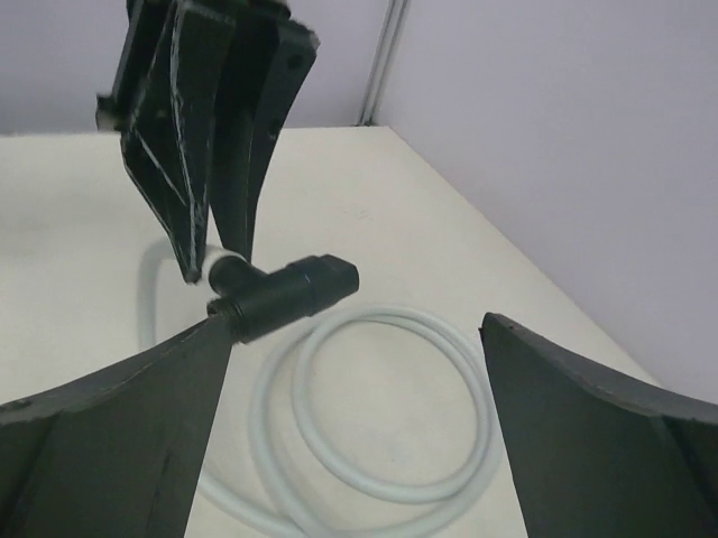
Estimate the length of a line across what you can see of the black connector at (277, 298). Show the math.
Real size ~ 5.4 cm
Opposite edges: (213, 300), (343, 297)
Apparent size = sqrt((343 - 213)**2 + (300 - 297)**2) = 130 px
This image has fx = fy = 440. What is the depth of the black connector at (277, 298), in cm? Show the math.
Depth = focal length * real size / apparent size = 440 * 5.4 / 130 = 18.3 cm
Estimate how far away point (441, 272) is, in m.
0.624
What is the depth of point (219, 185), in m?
0.220
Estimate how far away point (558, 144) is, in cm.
63.4
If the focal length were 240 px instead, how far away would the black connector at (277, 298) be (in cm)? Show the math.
Depth = focal length * real size / apparent size = 240 * 5.4 / 130 = 10.0 cm
